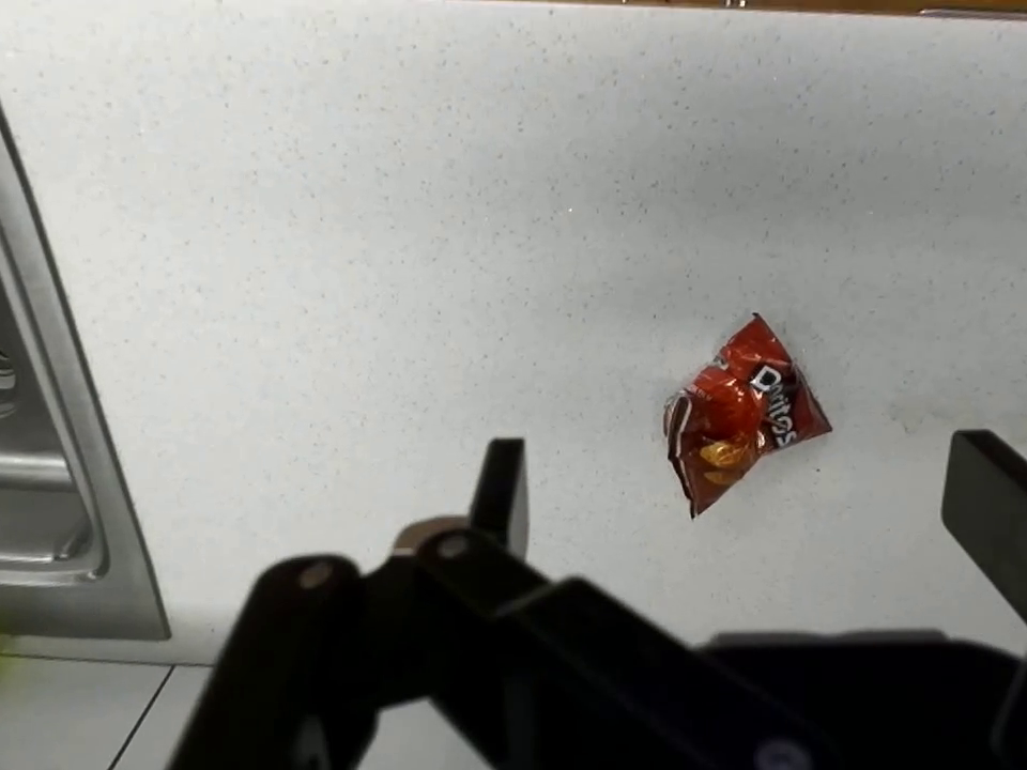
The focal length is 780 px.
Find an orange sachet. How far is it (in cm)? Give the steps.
Pixel: (748, 413)
Opposite edges: (669, 452), (798, 369)
Span in pixels = √((798 − 669)² + (452 − 369)²) = 153 px
True span ≈ 11.3 cm
Depth = focal length × true span / span in pixels = 780 × 11.3 / 153 = 57.6 cm
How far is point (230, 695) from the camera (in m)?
0.088
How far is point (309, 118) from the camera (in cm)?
52.8
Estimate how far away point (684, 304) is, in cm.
58.0
